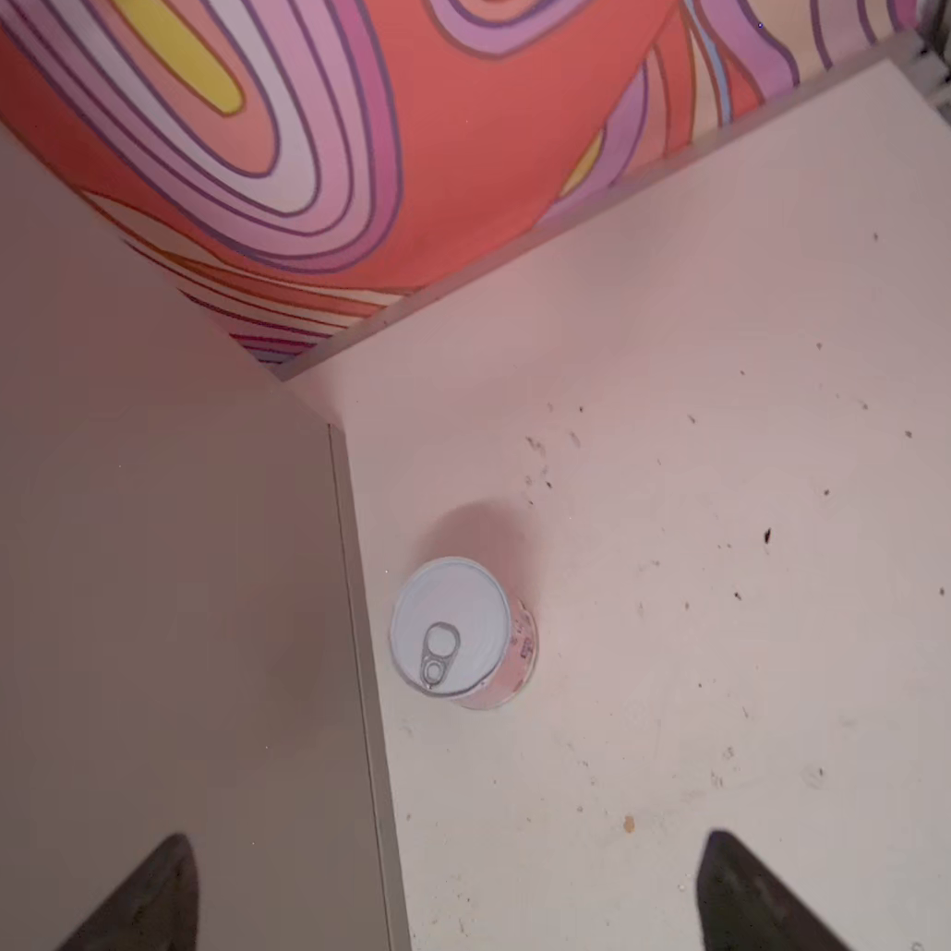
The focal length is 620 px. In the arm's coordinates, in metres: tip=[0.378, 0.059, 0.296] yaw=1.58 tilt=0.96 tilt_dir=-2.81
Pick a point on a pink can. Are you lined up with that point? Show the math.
Pink can: pixel (455, 630)
Going straight down, the gripper lands at: (651, 825)
Error right in the picture ≈ -0.084 m
Error up in the picture ≈ 0.094 m
Picture right, in the arm's axes = (cos(yaw), sin(yaw)) = (cos(1.58), sin(1.58)) = (-0.009, 1.000)
Picture up, in the arm's axes = (-sin(yaw), cos(yaw)) = (-1.000, -0.009)
Move = error right × picture right + error up × picture up = -0.084 × (-0.009, 1.000) + 0.094 × (-1.000, -0.009) = (-0.093, -0.085) m
New position = tip + move = (0.378, 0.059) + (-0.093, -0.085) = (0.285, -0.026) m
Distance to move = √((-0.093)² + (-0.085)²) = 0.126 m
Lined up (within 0.02 m)? 0.126 ≥ 0.02, so no
